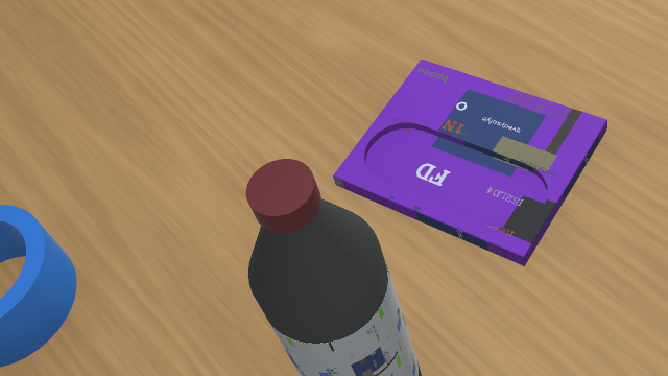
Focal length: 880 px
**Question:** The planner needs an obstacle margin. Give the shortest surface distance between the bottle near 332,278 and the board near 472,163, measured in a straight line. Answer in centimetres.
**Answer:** 8.2 cm.

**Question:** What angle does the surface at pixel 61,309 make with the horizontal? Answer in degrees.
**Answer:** 90 deg.

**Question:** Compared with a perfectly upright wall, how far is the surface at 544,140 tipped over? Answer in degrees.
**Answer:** 90 deg.

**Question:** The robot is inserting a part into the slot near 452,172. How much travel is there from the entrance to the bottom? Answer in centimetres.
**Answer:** 0.6 cm.

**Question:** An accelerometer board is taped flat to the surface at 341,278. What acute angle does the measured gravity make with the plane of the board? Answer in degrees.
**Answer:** 26 deg.

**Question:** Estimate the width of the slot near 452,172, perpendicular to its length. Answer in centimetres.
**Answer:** 5.4 cm.

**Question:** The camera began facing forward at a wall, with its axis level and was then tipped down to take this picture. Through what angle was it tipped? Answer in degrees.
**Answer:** 52 deg.

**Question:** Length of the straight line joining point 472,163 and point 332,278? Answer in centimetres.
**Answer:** 24.1 cm.

